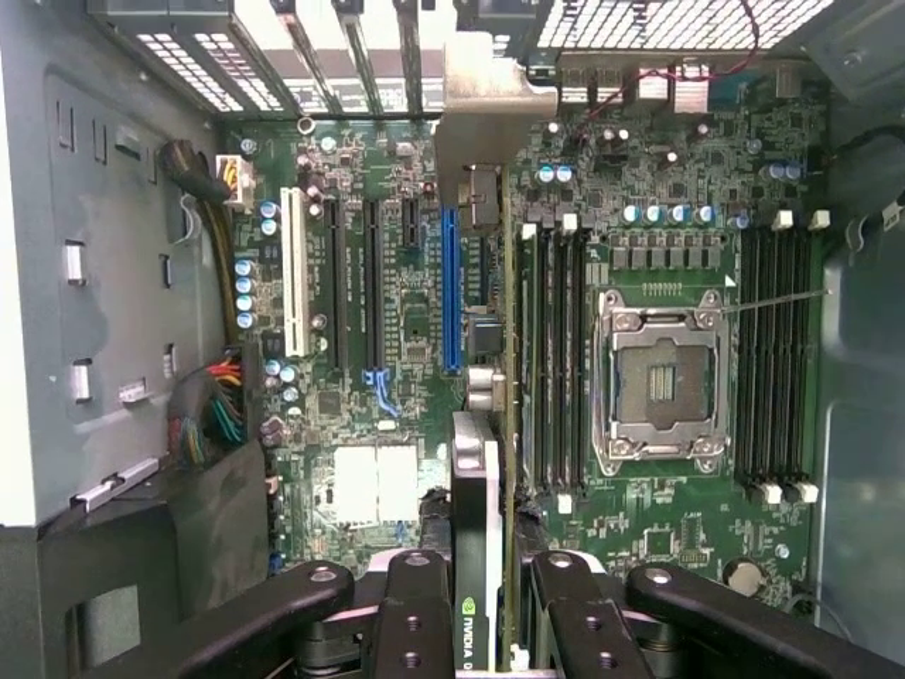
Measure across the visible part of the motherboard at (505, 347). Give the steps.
Physical size ~ 30.3 cm
Opposite edges: (263, 353), (814, 340)
Apparent size = sqrt((814 - 263)**2 + (353 - 340)**2) = 551 px
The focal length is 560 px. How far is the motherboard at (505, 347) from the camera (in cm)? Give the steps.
Depth = focal length * physical size / apparent size = 560 * 30.3 / 551 = 30.8 cm
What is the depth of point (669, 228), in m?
0.301
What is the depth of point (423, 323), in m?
0.301
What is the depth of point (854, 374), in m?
0.287
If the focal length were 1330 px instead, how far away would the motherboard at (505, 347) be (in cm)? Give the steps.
Depth = focal length * physical size / apparent size = 1330 * 30.3 / 551 = 73.1 cm
